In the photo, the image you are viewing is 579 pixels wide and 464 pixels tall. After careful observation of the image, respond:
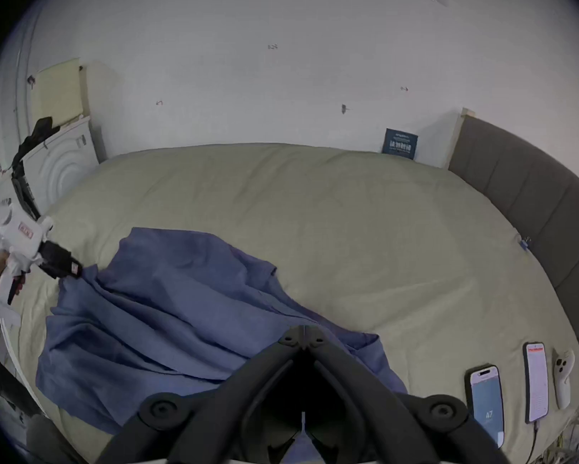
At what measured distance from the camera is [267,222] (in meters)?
0.411

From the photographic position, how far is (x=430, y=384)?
16.8 centimetres

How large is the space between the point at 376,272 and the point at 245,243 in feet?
0.771

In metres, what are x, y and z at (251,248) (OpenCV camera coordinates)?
(-0.068, 0.030, 0.353)

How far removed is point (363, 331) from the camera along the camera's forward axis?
23.6cm

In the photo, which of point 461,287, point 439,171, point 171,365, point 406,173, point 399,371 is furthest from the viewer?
point 439,171

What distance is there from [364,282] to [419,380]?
17.0 cm

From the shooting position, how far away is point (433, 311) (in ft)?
0.804

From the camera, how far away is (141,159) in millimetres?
816

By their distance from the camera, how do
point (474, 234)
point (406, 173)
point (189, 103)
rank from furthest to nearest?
1. point (189, 103)
2. point (406, 173)
3. point (474, 234)

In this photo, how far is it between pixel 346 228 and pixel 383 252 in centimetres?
8.9

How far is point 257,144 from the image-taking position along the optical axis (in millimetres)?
874

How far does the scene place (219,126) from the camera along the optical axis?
0.915 metres

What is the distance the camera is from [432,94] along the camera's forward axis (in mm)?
657

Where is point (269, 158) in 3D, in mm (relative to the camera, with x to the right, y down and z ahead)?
(-75, -270, 713)

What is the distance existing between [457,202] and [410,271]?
15.50 inches

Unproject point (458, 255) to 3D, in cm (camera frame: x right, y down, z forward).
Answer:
(35.1, 4.7, 32.4)

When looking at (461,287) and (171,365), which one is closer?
(171,365)

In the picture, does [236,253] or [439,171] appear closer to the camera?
[236,253]

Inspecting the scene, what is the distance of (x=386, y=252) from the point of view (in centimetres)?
34.2

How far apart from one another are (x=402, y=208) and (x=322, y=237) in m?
0.244

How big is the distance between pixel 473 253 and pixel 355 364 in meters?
0.459

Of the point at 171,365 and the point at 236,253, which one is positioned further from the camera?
the point at 236,253
